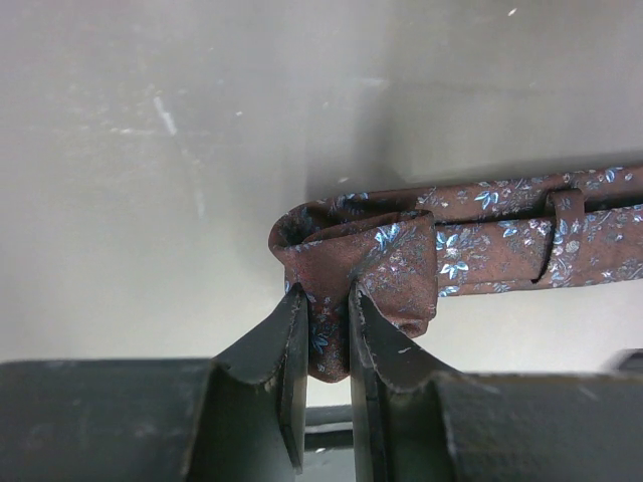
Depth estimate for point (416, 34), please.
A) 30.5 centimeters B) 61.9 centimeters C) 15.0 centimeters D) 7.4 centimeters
C)
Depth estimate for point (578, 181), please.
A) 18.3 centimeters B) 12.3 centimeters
A)
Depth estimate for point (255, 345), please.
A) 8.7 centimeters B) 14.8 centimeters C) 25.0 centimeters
A)
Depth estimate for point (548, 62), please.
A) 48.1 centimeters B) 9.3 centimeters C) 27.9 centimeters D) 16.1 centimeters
D)
